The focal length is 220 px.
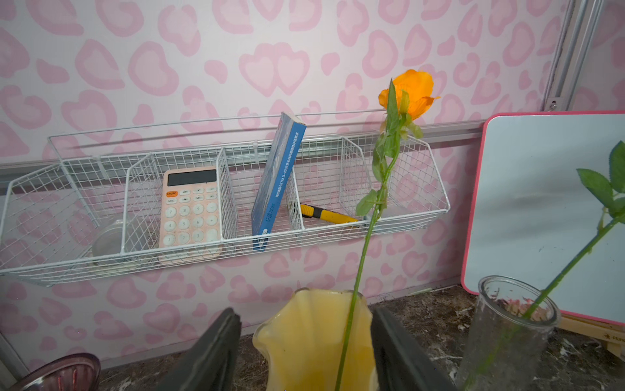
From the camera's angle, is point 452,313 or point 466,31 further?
point 452,313

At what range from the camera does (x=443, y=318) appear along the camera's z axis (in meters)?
0.483

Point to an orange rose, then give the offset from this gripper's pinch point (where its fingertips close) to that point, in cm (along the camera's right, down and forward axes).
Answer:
(412, 92), offset (13.6, -17.2, 18.1)

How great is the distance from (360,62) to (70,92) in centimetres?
46.6

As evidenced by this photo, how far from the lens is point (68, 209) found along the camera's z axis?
379 millimetres

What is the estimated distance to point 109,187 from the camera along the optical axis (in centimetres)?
37.7

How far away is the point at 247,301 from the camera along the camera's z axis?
0.501 meters

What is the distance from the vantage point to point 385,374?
0.273 ft

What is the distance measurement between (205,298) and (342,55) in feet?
1.757

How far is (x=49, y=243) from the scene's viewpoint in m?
0.362

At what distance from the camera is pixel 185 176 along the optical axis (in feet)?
1.141

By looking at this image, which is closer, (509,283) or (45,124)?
(509,283)

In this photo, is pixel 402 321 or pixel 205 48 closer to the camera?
pixel 205 48

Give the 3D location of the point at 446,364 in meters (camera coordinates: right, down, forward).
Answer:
(0.260, 0.291, 0.400)

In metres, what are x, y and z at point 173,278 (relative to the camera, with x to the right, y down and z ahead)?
(-0.274, 0.161, 0.455)

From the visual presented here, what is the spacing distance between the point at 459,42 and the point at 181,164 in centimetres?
54.4

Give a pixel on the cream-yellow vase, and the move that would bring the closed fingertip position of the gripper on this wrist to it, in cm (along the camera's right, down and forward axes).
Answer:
(304,358), offset (0.0, 13.1, 16.4)

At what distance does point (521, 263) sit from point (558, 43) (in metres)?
0.420

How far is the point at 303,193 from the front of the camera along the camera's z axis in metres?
0.435
